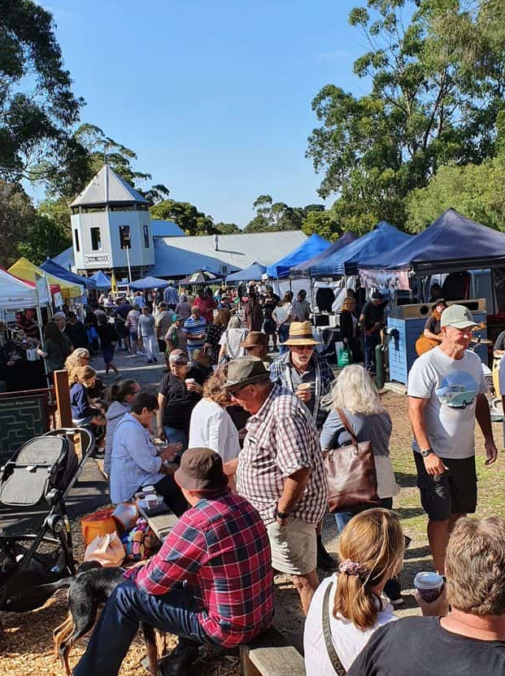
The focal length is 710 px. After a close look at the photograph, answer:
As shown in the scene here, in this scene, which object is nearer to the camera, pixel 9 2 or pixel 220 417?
pixel 220 417

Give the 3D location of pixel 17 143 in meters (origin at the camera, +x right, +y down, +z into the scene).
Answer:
(-11.16, -9.23, 33.91)

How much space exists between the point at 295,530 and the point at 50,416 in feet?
19.1

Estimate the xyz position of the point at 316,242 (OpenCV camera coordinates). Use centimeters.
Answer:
(191, -282, 2100)

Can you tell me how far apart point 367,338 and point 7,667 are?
1076cm

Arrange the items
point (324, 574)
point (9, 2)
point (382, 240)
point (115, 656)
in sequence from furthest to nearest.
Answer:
point (9, 2) → point (382, 240) → point (324, 574) → point (115, 656)

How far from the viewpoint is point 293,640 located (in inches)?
153

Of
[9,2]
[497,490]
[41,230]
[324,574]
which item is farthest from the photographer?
[41,230]

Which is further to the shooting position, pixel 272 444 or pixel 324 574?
pixel 324 574

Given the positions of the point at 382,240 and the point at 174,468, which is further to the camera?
the point at 382,240

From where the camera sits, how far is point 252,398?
12.6 ft

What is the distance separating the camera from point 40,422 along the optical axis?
327 inches

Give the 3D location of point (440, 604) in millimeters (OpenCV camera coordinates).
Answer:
(674, 954, 2506)

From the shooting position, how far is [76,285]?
24077 millimetres

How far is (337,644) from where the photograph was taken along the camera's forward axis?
2.38 m

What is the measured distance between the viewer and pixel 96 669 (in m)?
3.42

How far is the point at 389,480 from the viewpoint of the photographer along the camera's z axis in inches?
176

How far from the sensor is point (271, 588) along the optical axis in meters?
3.54

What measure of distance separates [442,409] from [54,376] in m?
5.45

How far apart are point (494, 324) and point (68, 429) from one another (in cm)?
965

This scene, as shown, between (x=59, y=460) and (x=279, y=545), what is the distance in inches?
92.6

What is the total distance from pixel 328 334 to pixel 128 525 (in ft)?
37.9

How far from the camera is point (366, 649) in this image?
1.96 meters
